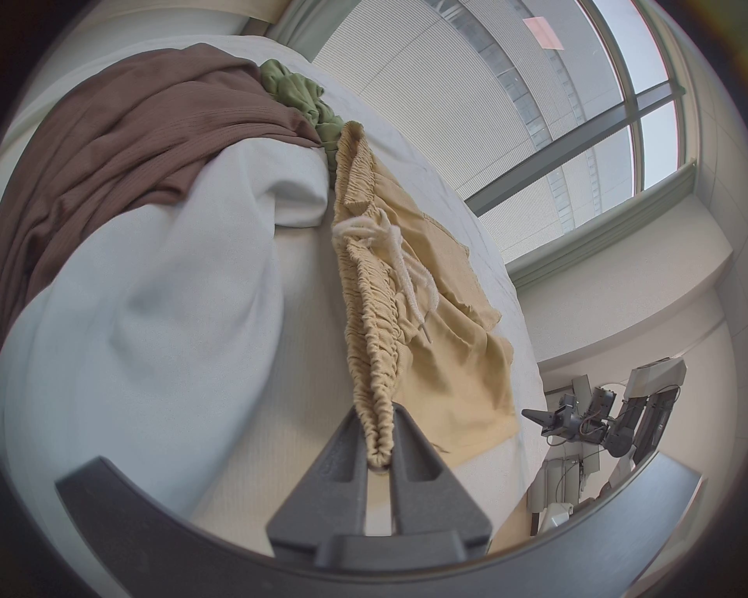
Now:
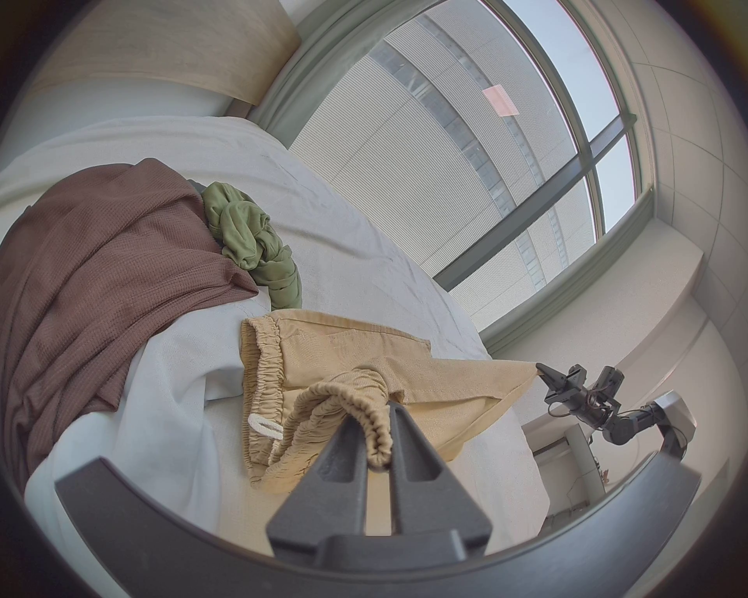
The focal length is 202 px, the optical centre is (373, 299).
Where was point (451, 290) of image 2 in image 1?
[480, 216]
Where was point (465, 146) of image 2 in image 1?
[502, 74]
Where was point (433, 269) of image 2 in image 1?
[462, 194]
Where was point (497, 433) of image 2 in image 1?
[518, 352]
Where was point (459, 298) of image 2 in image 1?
[486, 226]
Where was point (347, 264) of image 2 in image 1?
[386, 162]
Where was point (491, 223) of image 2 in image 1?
[526, 153]
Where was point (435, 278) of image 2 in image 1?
[465, 201]
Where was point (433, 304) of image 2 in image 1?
[465, 221]
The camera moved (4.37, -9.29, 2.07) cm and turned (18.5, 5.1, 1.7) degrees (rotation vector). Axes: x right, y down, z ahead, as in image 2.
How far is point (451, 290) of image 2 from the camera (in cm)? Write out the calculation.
Same point in image 1: (480, 216)
Lens distortion: too large to triangulate
Depth by eye ≈ 148.1 cm
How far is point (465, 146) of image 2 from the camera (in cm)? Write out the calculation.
Same point in image 1: (502, 74)
Lens distortion: too large to triangulate
Depth by eye ≈ 97.2 cm
